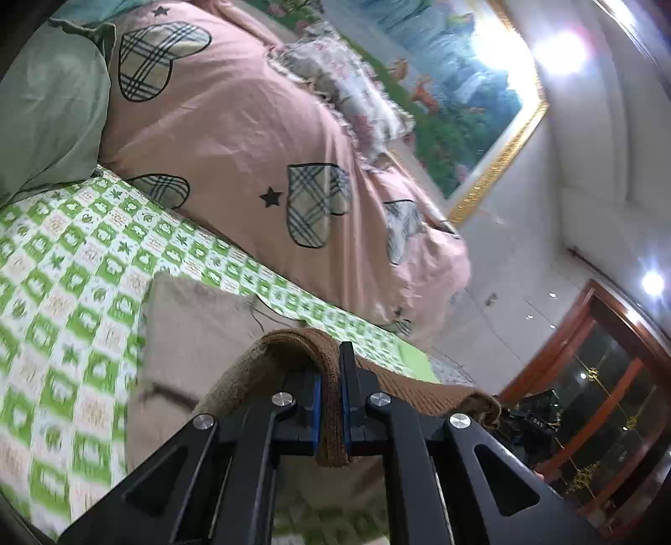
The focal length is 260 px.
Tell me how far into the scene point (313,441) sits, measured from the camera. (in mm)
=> 64 mm.
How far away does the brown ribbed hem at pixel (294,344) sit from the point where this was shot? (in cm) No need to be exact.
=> 11 cm.
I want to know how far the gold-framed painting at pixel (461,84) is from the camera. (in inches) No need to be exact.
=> 27 in.
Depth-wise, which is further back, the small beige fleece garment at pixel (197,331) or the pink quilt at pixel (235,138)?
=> The pink quilt.
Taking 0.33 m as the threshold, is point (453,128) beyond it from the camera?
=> Yep.
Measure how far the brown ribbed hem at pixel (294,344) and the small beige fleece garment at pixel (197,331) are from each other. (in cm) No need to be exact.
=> 28 cm.
